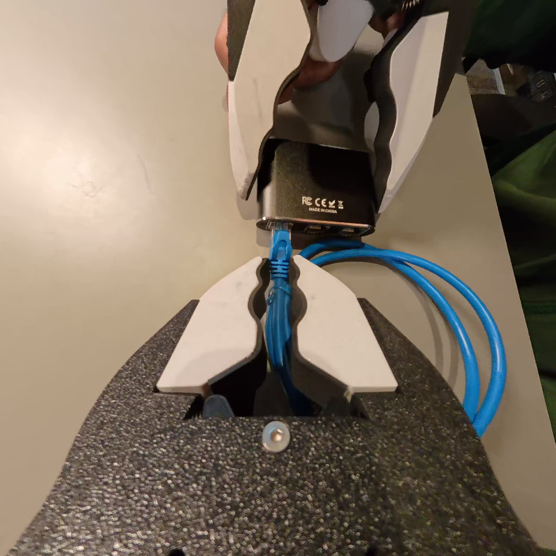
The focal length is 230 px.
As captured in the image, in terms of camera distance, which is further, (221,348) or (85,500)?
(221,348)

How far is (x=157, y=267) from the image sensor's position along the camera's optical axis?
0.147 meters

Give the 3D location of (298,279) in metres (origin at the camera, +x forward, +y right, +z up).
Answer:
(0.106, 0.010, -0.001)

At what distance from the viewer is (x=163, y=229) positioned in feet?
0.499

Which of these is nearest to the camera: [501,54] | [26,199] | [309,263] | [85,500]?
[85,500]

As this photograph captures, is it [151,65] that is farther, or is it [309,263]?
[151,65]

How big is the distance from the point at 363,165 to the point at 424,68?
5.0 cm

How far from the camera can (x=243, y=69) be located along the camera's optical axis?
0.108m

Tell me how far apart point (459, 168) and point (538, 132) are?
162mm

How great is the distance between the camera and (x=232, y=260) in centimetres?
15.5

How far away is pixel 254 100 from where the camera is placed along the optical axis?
114 mm

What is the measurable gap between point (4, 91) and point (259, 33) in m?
0.179

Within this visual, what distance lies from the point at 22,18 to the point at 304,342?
11.57 inches

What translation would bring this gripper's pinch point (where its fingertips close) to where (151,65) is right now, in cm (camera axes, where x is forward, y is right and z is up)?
(3.2, -9.5, 15.0)

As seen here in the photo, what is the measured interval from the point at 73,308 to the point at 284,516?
153mm

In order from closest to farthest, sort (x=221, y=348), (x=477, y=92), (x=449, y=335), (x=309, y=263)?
(x=221, y=348) → (x=309, y=263) → (x=449, y=335) → (x=477, y=92)

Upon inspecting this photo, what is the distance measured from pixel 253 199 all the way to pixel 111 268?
0.101m

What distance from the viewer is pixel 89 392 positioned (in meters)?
0.127

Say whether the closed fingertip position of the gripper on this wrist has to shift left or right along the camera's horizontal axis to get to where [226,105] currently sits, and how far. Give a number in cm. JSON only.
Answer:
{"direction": "left", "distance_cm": 3.9}

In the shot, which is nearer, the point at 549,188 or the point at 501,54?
the point at 549,188

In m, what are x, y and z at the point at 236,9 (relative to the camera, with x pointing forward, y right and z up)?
(0.098, -0.017, 0.113)

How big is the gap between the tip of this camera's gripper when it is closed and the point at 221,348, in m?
0.079

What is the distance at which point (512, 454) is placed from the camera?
159mm

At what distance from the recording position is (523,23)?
0.199m

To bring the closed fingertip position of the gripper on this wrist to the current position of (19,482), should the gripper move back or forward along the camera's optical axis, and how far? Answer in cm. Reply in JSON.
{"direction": "back", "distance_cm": 2.9}

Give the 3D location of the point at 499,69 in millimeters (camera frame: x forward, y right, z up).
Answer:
(1499, 1420, 1342)

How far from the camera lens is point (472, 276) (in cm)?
18.3
